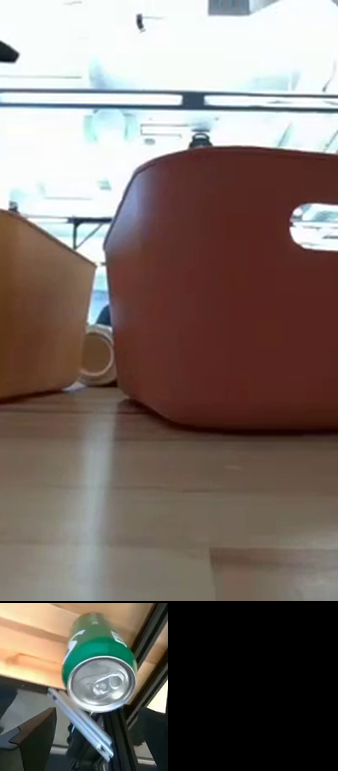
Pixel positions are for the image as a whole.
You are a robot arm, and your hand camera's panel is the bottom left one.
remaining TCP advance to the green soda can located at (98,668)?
Looks like 0.013 metres.
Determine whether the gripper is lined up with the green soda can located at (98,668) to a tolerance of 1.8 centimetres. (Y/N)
N
